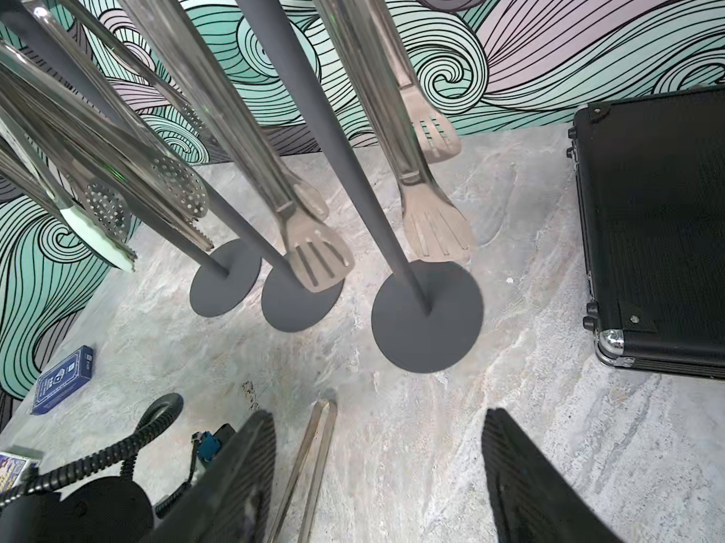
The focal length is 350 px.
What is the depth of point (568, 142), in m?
0.505
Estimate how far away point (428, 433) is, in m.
0.365
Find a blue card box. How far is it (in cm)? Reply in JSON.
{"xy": [71, 373], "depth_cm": 57.2}
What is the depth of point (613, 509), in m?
0.289
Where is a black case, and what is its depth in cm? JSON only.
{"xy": [719, 184], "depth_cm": 34.6}
